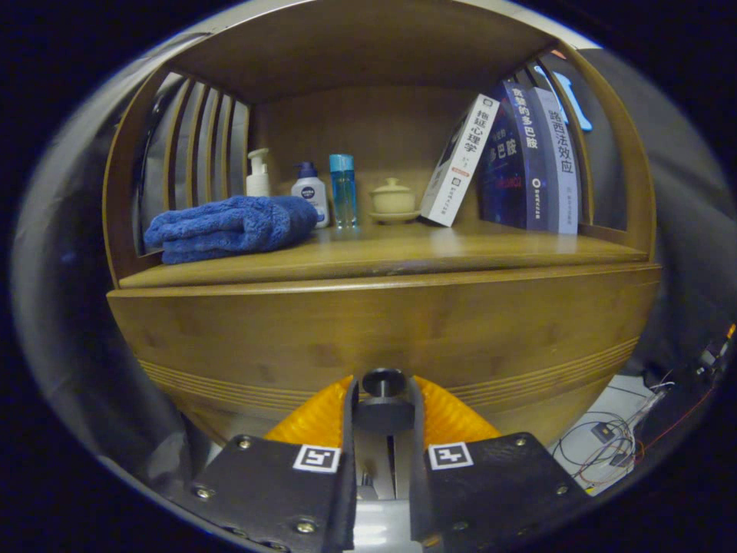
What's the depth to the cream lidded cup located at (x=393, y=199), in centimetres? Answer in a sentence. From the viewpoint of this photo, the cream lidded cup located at (x=393, y=199) is 36.6 centimetres away.
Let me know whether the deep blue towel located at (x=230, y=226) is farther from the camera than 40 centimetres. No
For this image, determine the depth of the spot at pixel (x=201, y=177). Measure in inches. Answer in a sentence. The camera is separated from the spot at pixel (x=201, y=177) by 12.0 inches.
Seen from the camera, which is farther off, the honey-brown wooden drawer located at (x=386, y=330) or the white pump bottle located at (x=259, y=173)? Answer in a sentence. Looking at the honey-brown wooden drawer located at (x=386, y=330) and the white pump bottle located at (x=259, y=173), the one further back is the white pump bottle.
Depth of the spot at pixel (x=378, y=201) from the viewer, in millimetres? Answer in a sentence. Relative to the camera, the spot at pixel (x=378, y=201) sits at a depth of 378 millimetres.
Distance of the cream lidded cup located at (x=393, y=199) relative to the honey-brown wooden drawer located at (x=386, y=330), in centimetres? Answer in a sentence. The real-world distance between the honey-brown wooden drawer located at (x=386, y=330) and the cream lidded cup located at (x=393, y=199) is approximately 28.8 centimetres.
